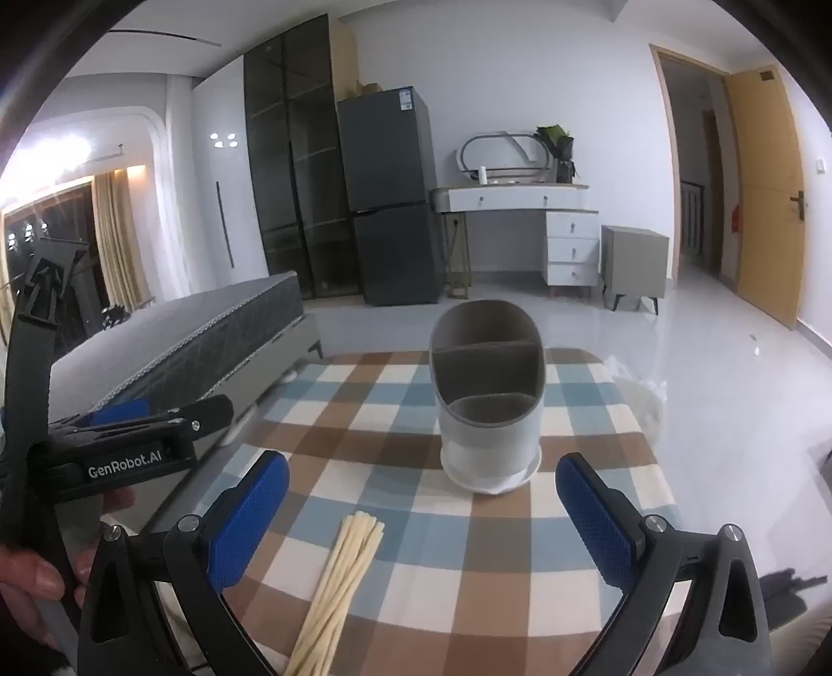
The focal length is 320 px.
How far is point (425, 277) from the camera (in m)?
1.933
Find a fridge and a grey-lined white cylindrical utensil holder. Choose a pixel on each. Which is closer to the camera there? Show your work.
Fridge: at (385, 128), depth ≈ 149.0 cm
Grey-lined white cylindrical utensil holder: at (486, 346), depth ≈ 30.9 cm
Depths: 30.9 < 149.0
Answer: grey-lined white cylindrical utensil holder
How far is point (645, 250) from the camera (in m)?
1.394
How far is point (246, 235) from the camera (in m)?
2.104
